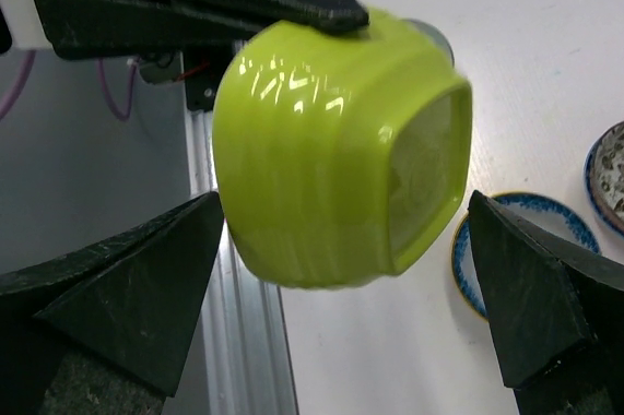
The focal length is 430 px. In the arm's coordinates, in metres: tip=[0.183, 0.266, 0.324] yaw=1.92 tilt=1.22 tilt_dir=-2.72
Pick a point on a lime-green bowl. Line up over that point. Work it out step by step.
Lime-green bowl: at (343, 131)
Going straight down, the gripper lands at: (342, 204)
Gap right in the picture ≈ 0.009 m
Gap up in the picture ≈ 0.010 m
Picture right, in the arm's axes = (cos(yaw), sin(yaw)) = (cos(1.92), sin(1.92)) = (-0.342, 0.940)
Picture up, in the arm's axes = (-sin(yaw), cos(yaw)) = (-0.940, -0.342)
Move = gap right · picture right + gap up · picture up = 0.009 · (-0.342, 0.940) + 0.010 · (-0.940, -0.342) = (-0.012, 0.005) m
Goal = tip + move = (0.183, 0.266) + (-0.012, 0.005) = (0.171, 0.271) m
Distance to move = √((-0.012)² + 0.005²) = 0.013 m
Lined up before the move (within 0.02 m)? 0.013 < 0.02, so yes
